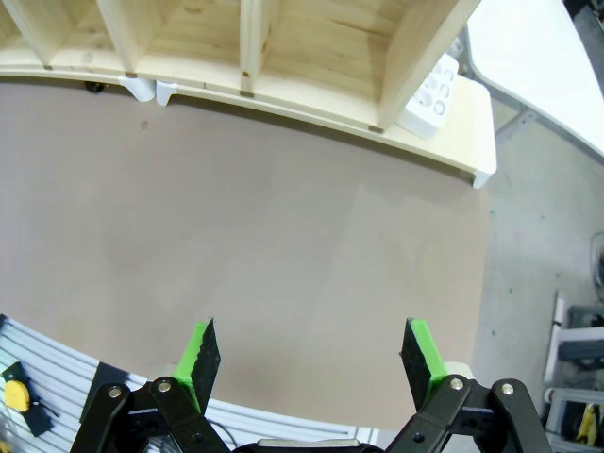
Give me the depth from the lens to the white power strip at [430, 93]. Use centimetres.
46.7 cm.
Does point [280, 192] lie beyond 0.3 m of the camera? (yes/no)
Yes.
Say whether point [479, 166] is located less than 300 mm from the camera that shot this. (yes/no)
No.
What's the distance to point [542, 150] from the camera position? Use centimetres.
177.0 cm from the camera.
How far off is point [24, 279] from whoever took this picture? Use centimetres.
It's 39.7 cm away.
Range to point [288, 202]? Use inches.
Around 19.2 in.
